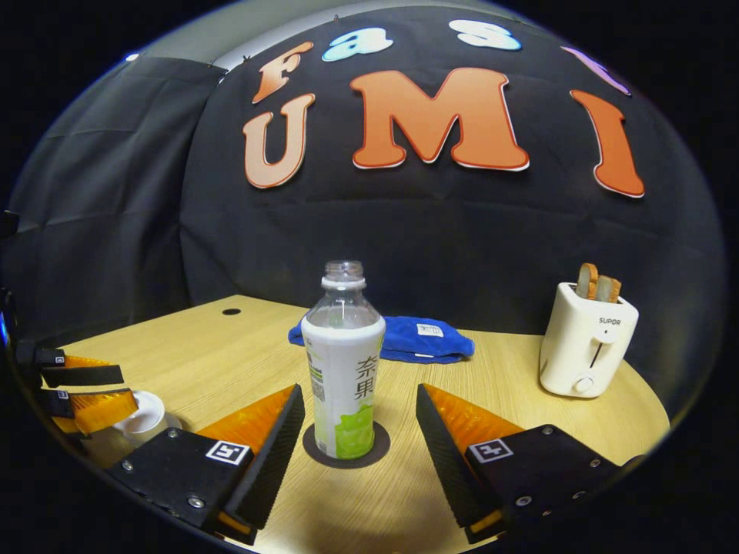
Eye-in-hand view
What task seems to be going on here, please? The gripper seems to be either picking up the bottle or setting it down on the coaster.
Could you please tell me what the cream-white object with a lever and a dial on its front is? A toaster.
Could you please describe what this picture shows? A fisheye view shows a gripper's two jaws around a bottle on a wooden table, with a blue cloth, a white toaster holding bread, and a dark backdrop with large colourful letters behind.
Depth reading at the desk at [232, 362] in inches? 13.7
